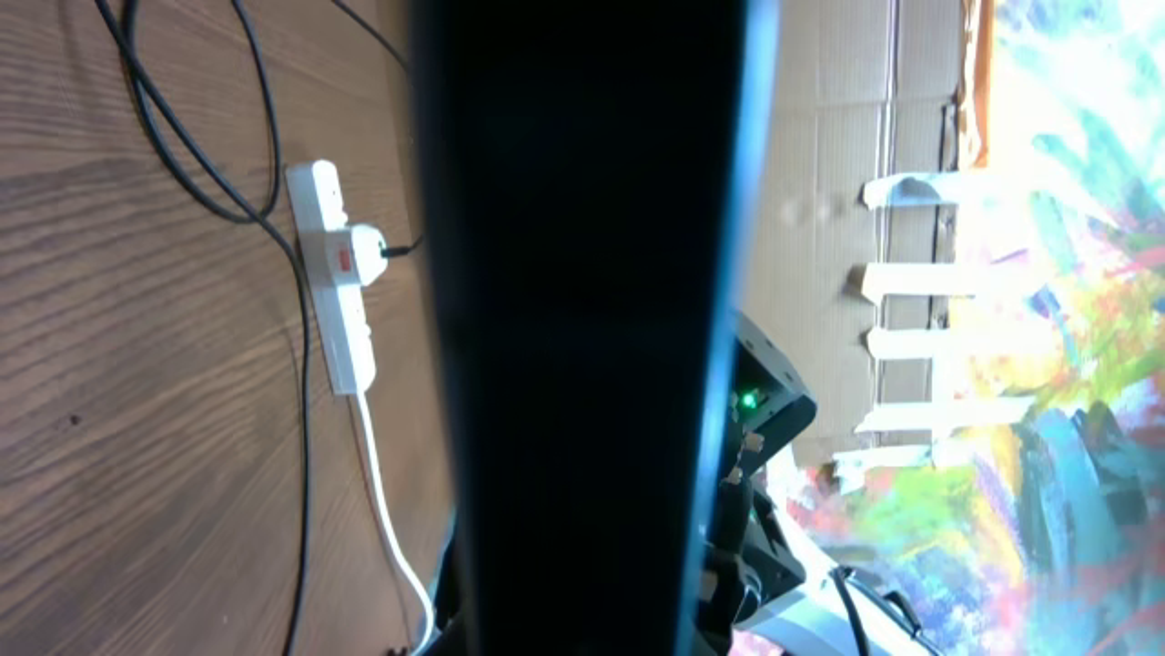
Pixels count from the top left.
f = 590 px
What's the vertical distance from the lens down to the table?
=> 21.6 centimetres
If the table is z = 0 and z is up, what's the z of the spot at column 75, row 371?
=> 0.0 centimetres
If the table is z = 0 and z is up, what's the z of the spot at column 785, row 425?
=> 31.1 centimetres
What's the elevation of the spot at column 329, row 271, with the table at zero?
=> 2.4 centimetres
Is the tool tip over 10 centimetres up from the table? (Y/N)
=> Y
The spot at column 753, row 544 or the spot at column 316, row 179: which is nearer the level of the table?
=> the spot at column 316, row 179
